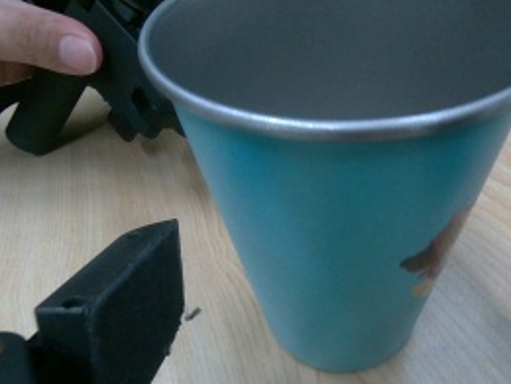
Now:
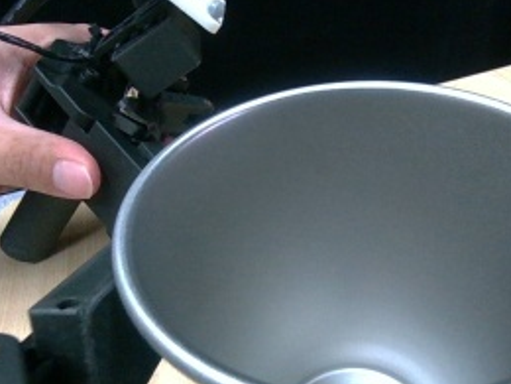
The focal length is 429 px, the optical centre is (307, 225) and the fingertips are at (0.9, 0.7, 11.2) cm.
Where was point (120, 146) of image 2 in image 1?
[120, 25]
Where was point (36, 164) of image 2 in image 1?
[43, 38]
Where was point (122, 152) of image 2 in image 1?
[122, 30]
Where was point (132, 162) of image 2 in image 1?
[130, 43]
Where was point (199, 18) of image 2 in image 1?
out of view
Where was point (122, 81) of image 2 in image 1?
out of view
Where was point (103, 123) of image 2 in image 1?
[103, 2]
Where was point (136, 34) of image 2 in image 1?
out of view
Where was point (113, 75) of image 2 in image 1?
out of view
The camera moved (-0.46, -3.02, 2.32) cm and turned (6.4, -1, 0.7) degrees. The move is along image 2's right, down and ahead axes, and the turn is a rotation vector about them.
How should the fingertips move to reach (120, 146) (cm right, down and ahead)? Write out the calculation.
In image 1: (120, 25)
Lens distortion: small
Corrected for the turn = (120, 25) rotated by (-6.4, 1, -0.7) degrees = (135, 84)
Shift in y = 84 - 146 = -62 px
Pixels from centre = 84 - 225 = -141 px
Depth = (focal length × move down - pixels from centre × move ahead) / shift = (429 × (-3.02) - (-141) × 2.32) / (-62) = (-1295.58 - (-327.12)) / (-62) = -968.46 / (-62) = 15.6 cm
Right of the camera = (x - centre x) × depth / focal length = (120 - 307) × 15.6 / 429 = -6.8 cm
Down from the camera = (y - centre y) × depth / focal length = (146 - 225) × 15.6 / 429 = -2.9 cm
Offset = (right, down, depth) - fingertips = (-6.8, -2.9, 15.6) - (0.9, 0.7, 11.2) = (-7.7, -3.6, 4.4) cm
Between the fingers? no
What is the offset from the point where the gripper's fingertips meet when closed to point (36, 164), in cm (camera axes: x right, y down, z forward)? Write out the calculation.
In image 1: (43, 38)
Lens distortion: small
Corrected for the turn = (43, 38) rotated by (-6.4, 1, -0.7) degrees = (62, 97)
Shift in y = 97 - 164 = -67 px
Pixels from centre = 97 - 225 = -128 px
Depth = (focal length × move down - pixels from centre × move ahead) / shift = (429 × (-3.02) - (-128) × 2.32) / (-67) = (-1295.58 - (-296.96)) / (-67) = -998.62 / (-67) = 14.9 cm
Right of the camera = (x - centre x) × depth / focal length = (36 - 307) × 14.9 / 429 = -9.4 cm
Down from the camera = (y - centre y) × depth / focal length = (164 - 225) × 14.9 / 429 = -2.1 cm
Offset = (right, down, depth) - fingertips = (-9.4, -2.1, 14.9) - (0.9, 0.7, 11.2) = (-10.3, -2.8, 3.7) cm
Between the fingers? no
